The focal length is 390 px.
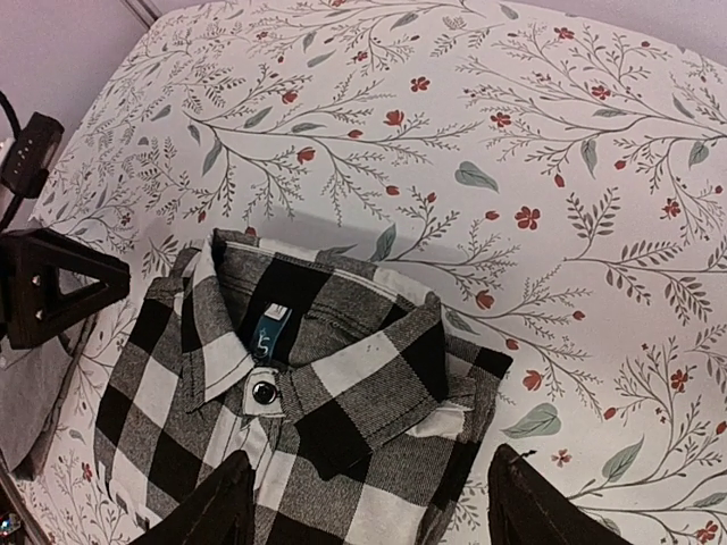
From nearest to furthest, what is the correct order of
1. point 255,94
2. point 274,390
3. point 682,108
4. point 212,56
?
point 274,390
point 682,108
point 255,94
point 212,56

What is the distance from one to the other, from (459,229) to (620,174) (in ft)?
0.404

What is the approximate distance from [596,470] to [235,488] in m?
0.199

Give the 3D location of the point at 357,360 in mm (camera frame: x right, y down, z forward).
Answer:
(-4, 42, 177)

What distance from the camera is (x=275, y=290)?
214 mm

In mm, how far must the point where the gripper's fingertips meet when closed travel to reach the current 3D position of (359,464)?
88

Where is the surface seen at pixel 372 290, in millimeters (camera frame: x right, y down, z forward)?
(3, 10, 203)

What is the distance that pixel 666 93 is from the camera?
22.5 cm

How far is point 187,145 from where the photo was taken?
0.340 meters

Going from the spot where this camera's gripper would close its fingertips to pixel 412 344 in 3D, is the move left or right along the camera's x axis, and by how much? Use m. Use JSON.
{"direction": "right", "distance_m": 0.020}

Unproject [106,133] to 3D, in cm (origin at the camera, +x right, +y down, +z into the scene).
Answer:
(-33.9, -17.9, 40.6)

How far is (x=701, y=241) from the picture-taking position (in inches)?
7.49

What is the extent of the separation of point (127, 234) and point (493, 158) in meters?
0.332

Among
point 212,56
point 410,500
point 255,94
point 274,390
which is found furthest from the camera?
point 212,56

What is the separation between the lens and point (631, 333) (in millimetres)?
191

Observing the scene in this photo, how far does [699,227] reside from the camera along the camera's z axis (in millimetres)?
193

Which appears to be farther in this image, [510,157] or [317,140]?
[317,140]

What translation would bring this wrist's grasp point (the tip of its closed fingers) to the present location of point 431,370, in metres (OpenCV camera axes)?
(0.028, -0.008, 0.073)

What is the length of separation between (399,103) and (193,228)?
197mm

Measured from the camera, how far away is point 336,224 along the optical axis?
26.5 cm

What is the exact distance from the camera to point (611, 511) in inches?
6.37

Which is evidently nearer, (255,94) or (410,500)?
(410,500)

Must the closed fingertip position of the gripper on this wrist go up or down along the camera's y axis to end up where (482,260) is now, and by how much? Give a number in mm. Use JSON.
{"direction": "up", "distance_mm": 58}

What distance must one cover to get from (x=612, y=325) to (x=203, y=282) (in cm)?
24.3

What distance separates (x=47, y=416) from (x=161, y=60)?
457 mm

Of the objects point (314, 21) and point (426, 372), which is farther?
point (314, 21)

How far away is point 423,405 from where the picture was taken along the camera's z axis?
0.537 ft
